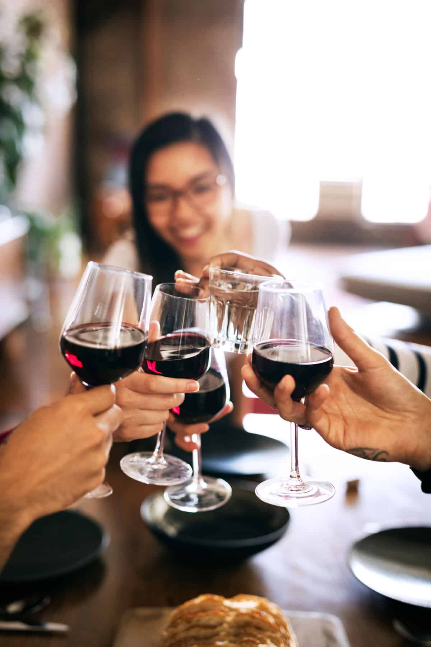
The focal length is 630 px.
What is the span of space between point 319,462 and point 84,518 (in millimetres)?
499

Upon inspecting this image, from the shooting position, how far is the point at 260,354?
28.5 inches

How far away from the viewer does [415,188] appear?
8.52 m

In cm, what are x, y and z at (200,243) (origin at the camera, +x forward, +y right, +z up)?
(191, -5, 24)

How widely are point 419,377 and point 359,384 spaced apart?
26.7 inches

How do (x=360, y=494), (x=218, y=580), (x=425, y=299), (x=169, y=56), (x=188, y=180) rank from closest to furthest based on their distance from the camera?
(x=218, y=580) → (x=360, y=494) → (x=188, y=180) → (x=425, y=299) → (x=169, y=56)

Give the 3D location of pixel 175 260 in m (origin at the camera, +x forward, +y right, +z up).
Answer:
(1.97, -0.12, 0.19)

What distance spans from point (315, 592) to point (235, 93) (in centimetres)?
603

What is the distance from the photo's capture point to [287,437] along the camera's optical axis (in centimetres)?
143

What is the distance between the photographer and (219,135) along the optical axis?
200 centimetres

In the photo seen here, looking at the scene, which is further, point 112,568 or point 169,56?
point 169,56

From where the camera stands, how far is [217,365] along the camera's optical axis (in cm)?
91

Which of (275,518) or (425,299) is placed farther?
(425,299)

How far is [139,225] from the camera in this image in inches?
82.4

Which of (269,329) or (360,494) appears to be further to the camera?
(360,494)

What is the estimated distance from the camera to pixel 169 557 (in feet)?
3.16

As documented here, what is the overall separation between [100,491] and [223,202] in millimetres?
1327

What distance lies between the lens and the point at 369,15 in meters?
7.53

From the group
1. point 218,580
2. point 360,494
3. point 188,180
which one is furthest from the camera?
point 188,180

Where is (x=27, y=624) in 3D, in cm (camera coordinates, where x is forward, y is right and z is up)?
(80, -24, -38)

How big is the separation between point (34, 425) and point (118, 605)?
1.15 feet

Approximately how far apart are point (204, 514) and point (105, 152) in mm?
6719

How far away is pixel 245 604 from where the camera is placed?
0.74 meters
